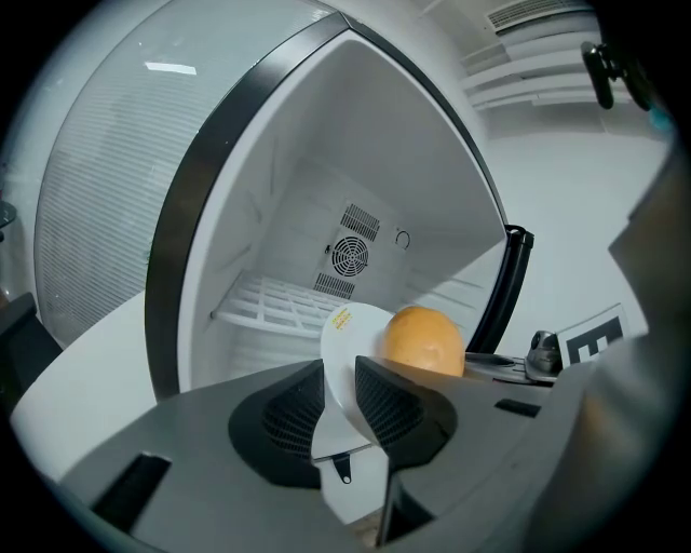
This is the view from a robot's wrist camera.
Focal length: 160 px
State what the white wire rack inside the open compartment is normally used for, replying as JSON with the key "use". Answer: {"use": "holding items up as a shelf"}
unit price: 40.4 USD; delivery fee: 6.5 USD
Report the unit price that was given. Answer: 40.4 USD
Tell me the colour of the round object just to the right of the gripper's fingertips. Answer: The round object is orange.
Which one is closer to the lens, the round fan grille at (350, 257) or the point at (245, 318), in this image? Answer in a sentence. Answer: From the camera's viewpoint, the closer of the round fan grille at (350, 257) and the point at (245, 318) is the point at (245, 318).
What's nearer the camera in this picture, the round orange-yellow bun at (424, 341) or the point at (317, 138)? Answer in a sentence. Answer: Looking at the round orange-yellow bun at (424, 341) and the point at (317, 138), what sits nearer the lens is the round orange-yellow bun at (424, 341).
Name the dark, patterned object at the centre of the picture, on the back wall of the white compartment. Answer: It is a round fan grille with slotted vents above and below it.
